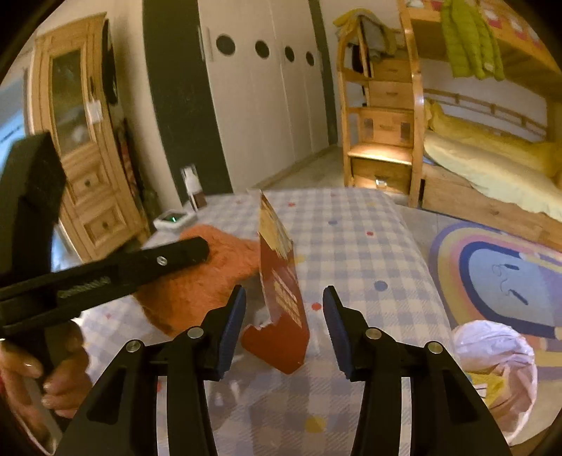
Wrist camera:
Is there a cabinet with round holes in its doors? Yes, there is a pale cabinet with round holes in its doors.
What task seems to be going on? Handling a soft brown cloth
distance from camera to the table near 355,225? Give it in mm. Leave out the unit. 306
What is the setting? A bedroom with a bunk bed
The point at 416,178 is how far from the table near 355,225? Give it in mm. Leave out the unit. 1020
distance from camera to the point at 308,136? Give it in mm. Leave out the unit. 1957
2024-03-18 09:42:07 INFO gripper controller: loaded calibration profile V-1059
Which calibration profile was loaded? The loaded calibration profile was V-1059.
